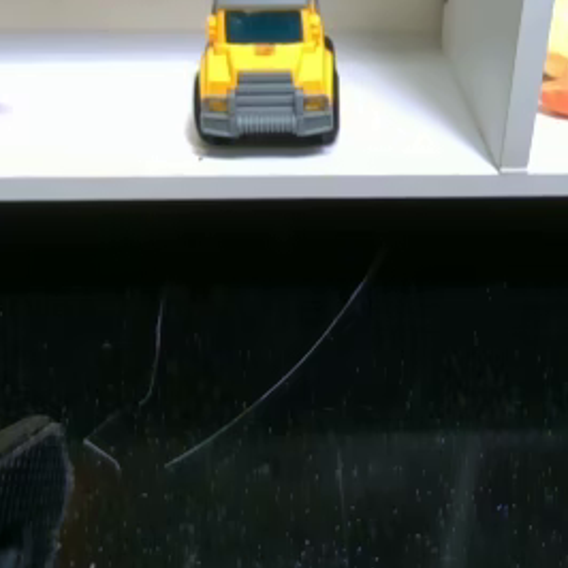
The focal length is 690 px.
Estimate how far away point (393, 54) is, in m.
0.411
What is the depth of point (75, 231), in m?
0.428
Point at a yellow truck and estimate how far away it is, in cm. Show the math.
Pixel: (265, 99)
Edge pixels: (208, 48), (332, 48)
Size in the image = 332 - 208 = 124 px
Physical size ≈ 5.1 cm
Depth = focal length * physical size / size in the image = 690 * 5.1 / 124 = 28.4 cm
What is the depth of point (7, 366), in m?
0.330
